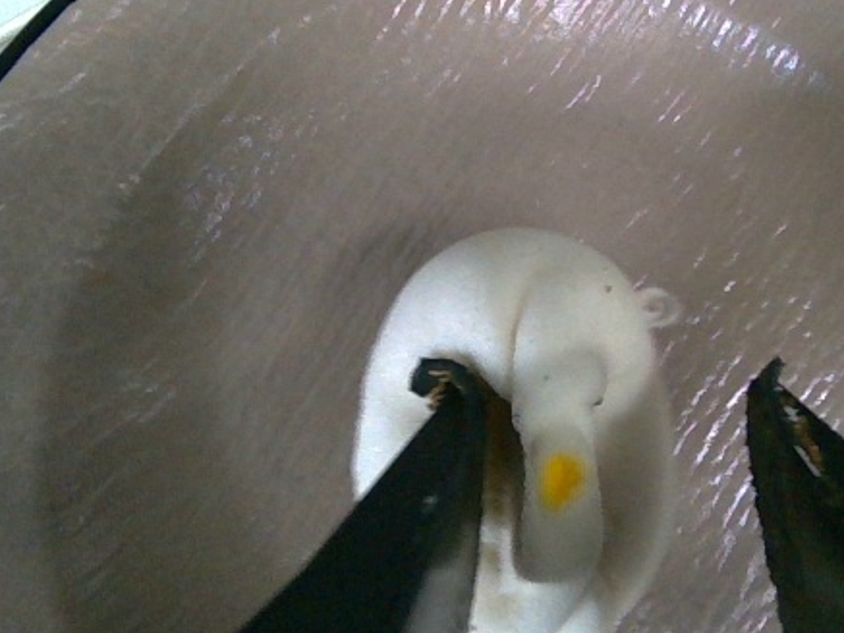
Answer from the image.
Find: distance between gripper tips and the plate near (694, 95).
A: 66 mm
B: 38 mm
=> A
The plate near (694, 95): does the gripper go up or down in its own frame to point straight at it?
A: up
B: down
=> A
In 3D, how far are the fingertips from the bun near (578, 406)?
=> 10 mm
